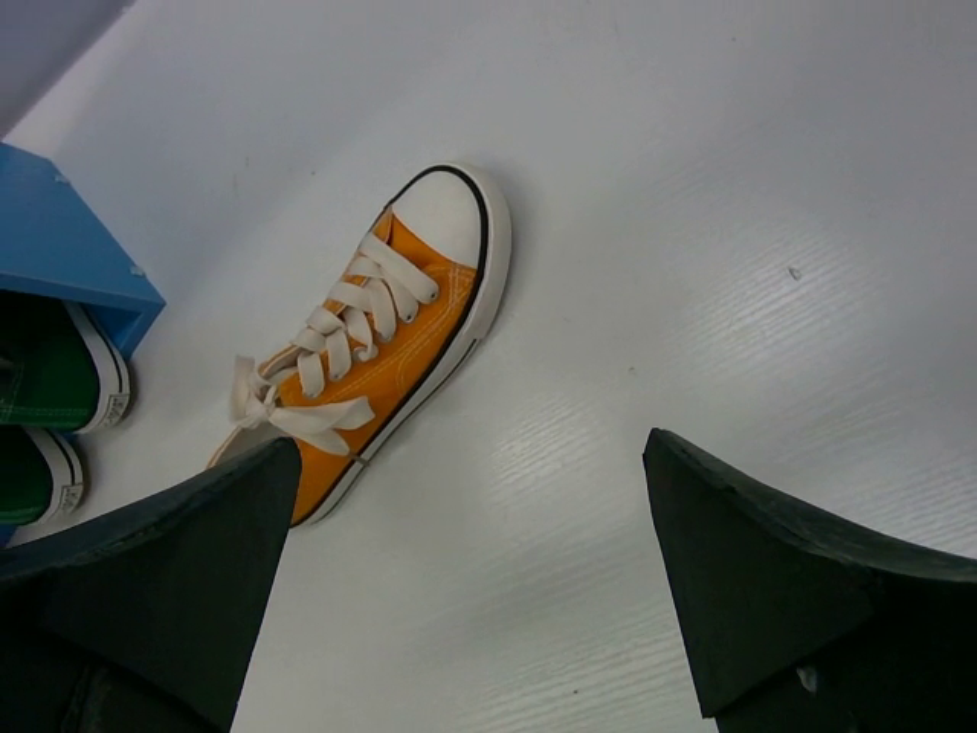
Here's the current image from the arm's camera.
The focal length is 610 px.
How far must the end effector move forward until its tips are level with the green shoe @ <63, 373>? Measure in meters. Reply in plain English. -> 0.179 m in the pointing direction.
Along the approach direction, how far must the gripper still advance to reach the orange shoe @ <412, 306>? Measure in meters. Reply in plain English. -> About 0.149 m, forward only.
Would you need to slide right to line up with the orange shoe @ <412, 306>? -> no
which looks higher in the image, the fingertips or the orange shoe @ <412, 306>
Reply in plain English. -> In the image, the orange shoe @ <412, 306> appears higher than the fingertips.
